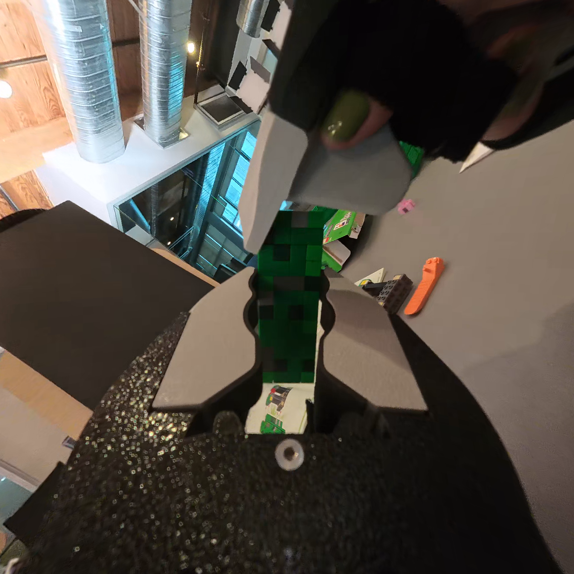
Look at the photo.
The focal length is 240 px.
the depth at the point at (26, 52)?
(1) 103.1 cm (2) 204.4 cm
-> (2)
Say the depth of the point at (295, 131).
(1) 4.9 cm (2) 2.1 cm (3) 7.4 cm (4) 3.2 cm
-> (3)
The point at (244, 209) — depth?
(1) 10.2 cm (2) 66.7 cm (3) 19.1 cm (4) 35.7 cm
-> (1)
What's the range from the camera to the point at (370, 76)?
(1) 6.8 cm (2) 4.0 cm
-> (1)
Would you say the point at (29, 510) is behind the point at (170, 382), depth-wise, from the camera's view?
(1) No (2) Yes
-> (2)
What's the distance to the point at (378, 210) from the camera position?
(1) 9.4 cm (2) 5.9 cm
-> (1)
I'm wondering how far the point at (29, 510) is from the point at (26, 52).
(1) 363.3 cm (2) 788.4 cm
-> (1)
